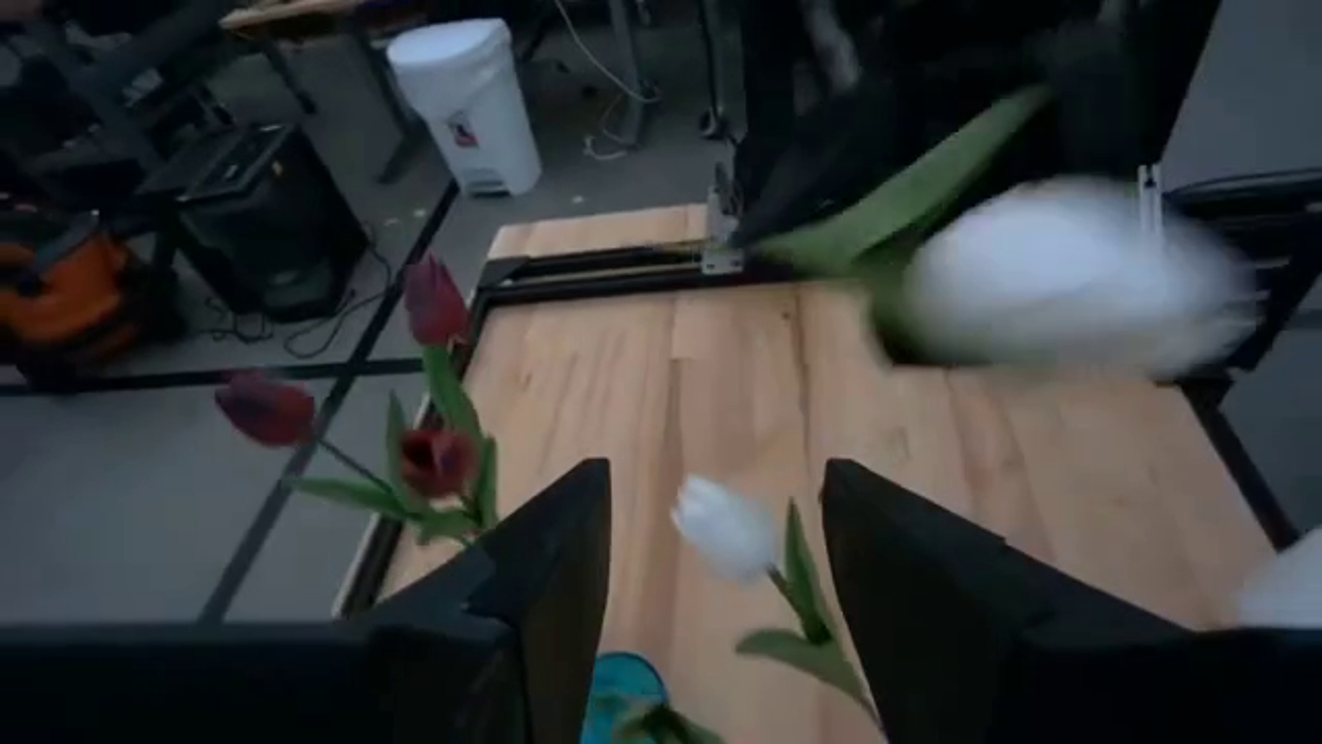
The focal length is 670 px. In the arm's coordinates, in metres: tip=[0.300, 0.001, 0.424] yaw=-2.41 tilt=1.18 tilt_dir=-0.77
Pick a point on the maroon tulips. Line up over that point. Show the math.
Maroon tulips: at (436, 300)
Where the gripper would land: below the picture
Error right in the picture ≈ -0.152 m
Error up in the picture ≈ 0.223 m
Picture right, in the arm's axes = (cos(yaw), sin(yaw)) = (cos(-2.41), sin(-2.41)) = (-0.744, -0.668)
Picture up, in the arm's axes = (-sin(yaw), cos(yaw)) = (0.668, -0.744)
Move = error right · picture right + error up · picture up = -0.152 · (-0.744, -0.668) + 0.223 · (0.668, -0.744) = (0.262, -0.064) m
Goal = tip + move = (0.300, 0.001) + (0.262, -0.064) = (0.562, -0.063) m
Distance to move = √(0.262² + (-0.064)²) = 0.270 m
Lined up before moving (within 0.02 m)? 0.270 ≥ 0.02, so no
